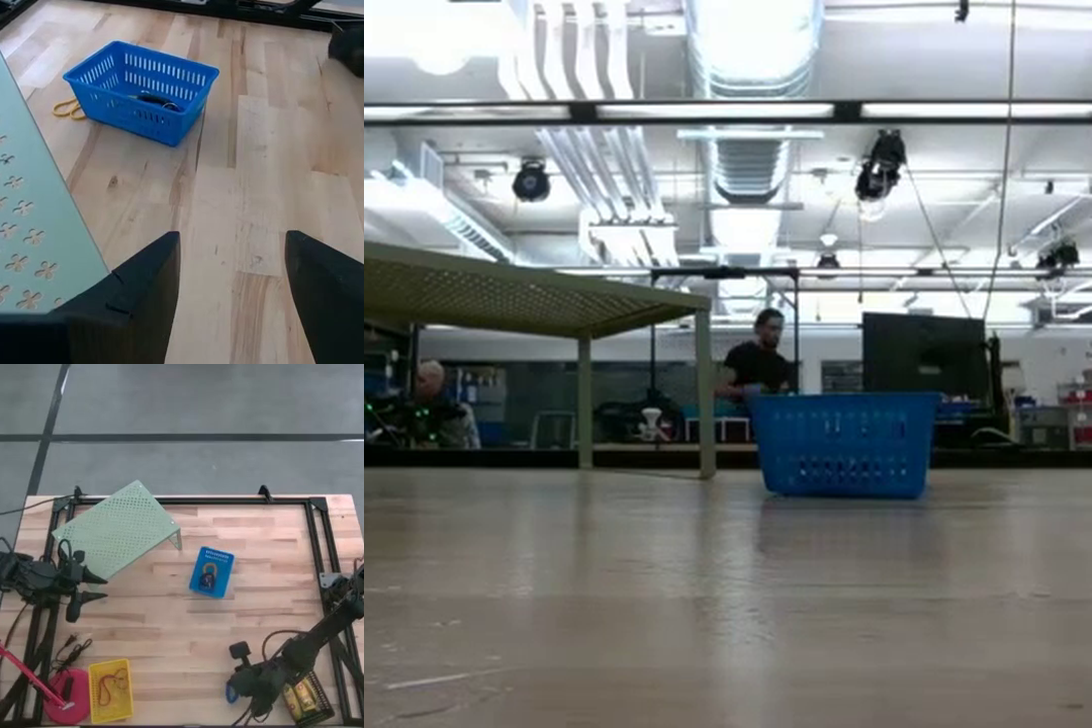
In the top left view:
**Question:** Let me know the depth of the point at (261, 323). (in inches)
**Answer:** Its depth is about 10.1 inches.

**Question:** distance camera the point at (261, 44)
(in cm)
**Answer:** The depth is 59.1 centimeters.

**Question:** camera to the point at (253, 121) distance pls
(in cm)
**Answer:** Close to 43.3 centimeters.

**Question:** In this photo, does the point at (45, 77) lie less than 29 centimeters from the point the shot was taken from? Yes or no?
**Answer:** No

